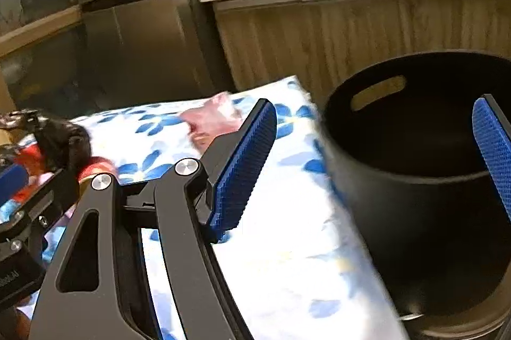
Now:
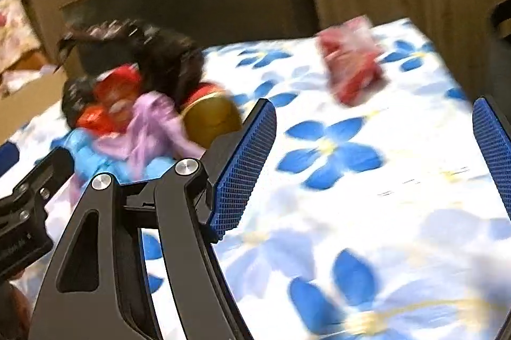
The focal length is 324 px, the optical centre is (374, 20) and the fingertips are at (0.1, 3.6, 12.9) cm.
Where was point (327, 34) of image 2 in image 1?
[186, 115]
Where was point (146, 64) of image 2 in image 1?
[45, 146]
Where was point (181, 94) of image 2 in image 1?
[73, 172]
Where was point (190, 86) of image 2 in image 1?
[79, 166]
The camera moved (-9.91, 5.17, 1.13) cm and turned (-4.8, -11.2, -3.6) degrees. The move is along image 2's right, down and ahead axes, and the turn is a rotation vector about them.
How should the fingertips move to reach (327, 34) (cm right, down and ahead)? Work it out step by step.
In image 1: (186, 115)
Lens distortion: too large to triangulate
Depth by eye ≈ 33.7 cm
Right of the camera = (x - centre x) * depth / focal length = (327 - 374) * 33.7 / 324 = -4.9 cm
Down from the camera = (y - centre y) * depth / focal length = (34 - 20) * 33.7 / 324 = 1.5 cm
Offset = (right, down, depth) - fingertips = (-4.9, 1.5, 33.7) - (0.1, 3.6, 12.9) = (-5.0, -2.1, 20.8) cm
Is that point where the fingertips would close? no
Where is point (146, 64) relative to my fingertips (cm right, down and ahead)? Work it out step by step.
In image 1: (45, 146)
Lens distortion: too large to triangulate
Depth by eye ≈ 24.0 cm
Right of the camera ≈ -20.8 cm
Down from the camera ≈ 4.1 cm
Offset = (right, down, depth) - fingertips = (-20.8, 4.1, 24.0) - (0.1, 3.6, 12.9) = (-20.9, 0.5, 11.1) cm
Is that point where the fingertips would close? no
